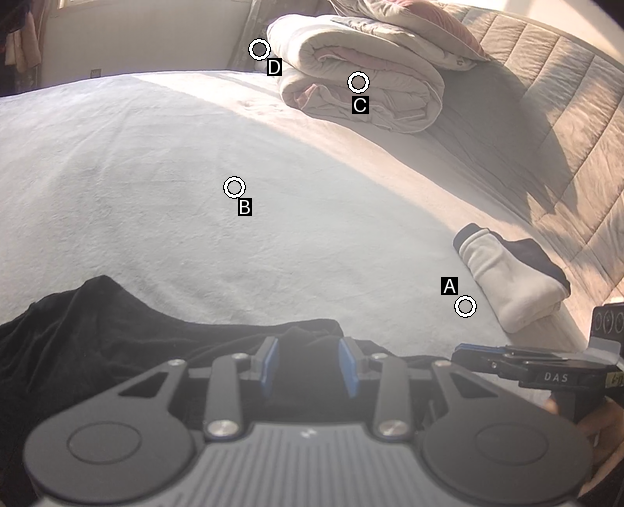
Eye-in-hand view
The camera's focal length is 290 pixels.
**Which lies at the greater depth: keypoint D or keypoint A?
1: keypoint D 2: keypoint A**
1

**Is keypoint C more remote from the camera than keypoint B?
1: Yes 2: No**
1

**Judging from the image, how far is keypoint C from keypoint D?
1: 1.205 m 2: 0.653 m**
1

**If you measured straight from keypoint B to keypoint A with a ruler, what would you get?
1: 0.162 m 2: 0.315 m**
2

